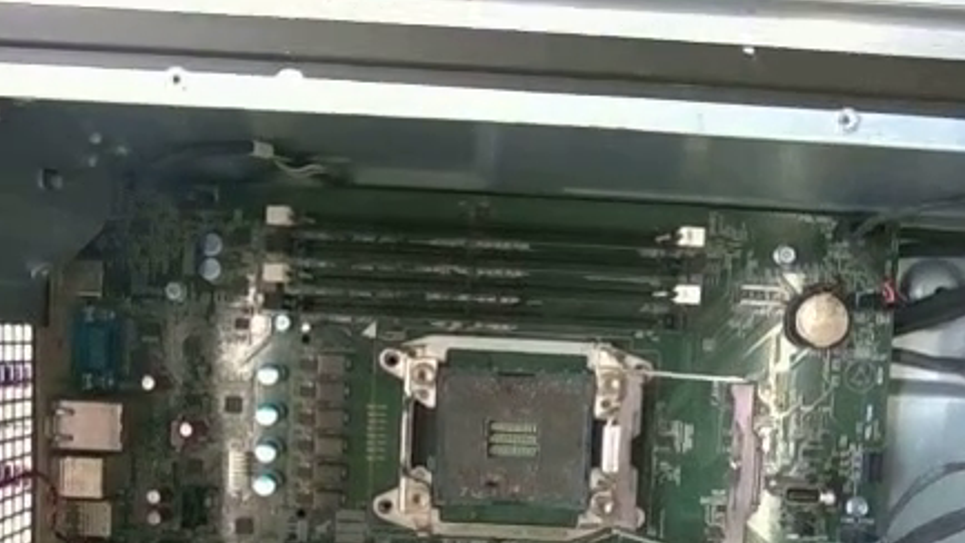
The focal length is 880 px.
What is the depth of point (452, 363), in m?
0.34
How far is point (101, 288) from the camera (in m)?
0.31
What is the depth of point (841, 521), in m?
0.34
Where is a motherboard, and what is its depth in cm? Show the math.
Pixel: (396, 397)
Edge pixels: (65, 503), (883, 496)
Size in pixels = sqrt((883 - 65)**2 + (503 - 496)**2) = 818 px
Physical size ~ 31.1 cm
Depth = focal length * physical size / size in pixels = 880 * 31.1 / 818 = 33.5 cm
